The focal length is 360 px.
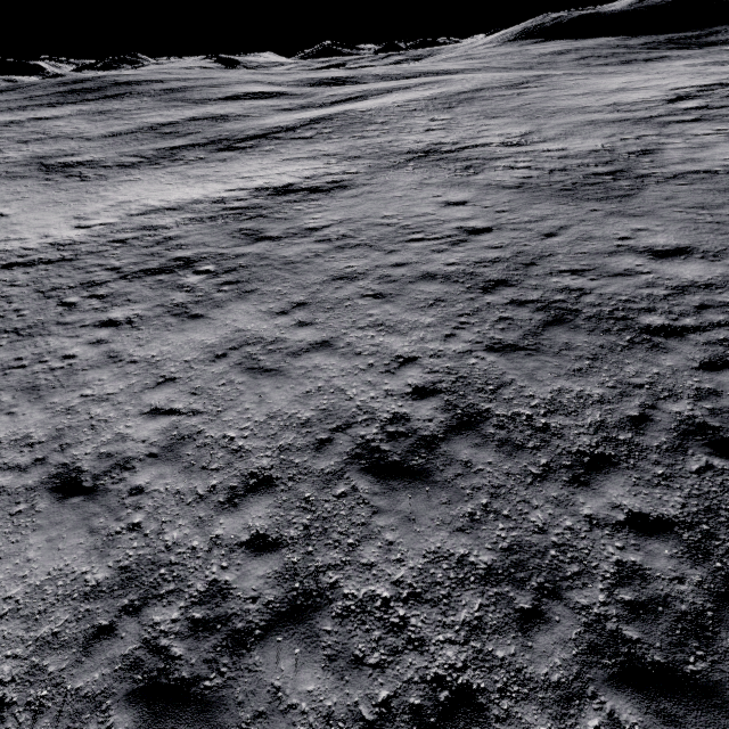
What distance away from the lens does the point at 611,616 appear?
4.70m

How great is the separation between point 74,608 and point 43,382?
252 inches

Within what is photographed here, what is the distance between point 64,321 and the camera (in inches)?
453

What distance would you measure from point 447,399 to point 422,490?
6.84 ft

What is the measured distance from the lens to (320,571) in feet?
17.7

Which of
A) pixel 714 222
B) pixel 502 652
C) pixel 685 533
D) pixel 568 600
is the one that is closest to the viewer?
pixel 502 652

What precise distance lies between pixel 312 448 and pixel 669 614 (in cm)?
562

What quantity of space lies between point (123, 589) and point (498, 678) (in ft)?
17.4

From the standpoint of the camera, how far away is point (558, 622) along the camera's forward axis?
4711 mm

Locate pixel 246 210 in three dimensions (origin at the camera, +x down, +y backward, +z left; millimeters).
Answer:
(-7953, -18781, 6075)

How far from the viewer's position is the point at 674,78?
3145 centimetres

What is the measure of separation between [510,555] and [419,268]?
867 cm

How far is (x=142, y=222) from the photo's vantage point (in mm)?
18641

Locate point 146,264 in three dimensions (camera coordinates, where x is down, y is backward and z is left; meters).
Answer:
(-3.94, -14.41, 8.62)

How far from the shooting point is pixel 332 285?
455 inches

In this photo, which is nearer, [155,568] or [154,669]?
[154,669]

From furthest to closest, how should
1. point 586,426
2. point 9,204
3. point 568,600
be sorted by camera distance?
1. point 9,204
2. point 586,426
3. point 568,600

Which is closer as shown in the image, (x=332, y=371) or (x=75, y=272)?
(x=332, y=371)

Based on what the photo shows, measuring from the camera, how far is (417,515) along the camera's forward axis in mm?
5855

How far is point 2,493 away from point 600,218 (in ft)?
57.3

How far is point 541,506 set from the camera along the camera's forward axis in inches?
227

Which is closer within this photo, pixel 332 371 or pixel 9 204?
pixel 332 371

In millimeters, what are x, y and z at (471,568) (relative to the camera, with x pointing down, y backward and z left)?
(2941, -5242, -1532)
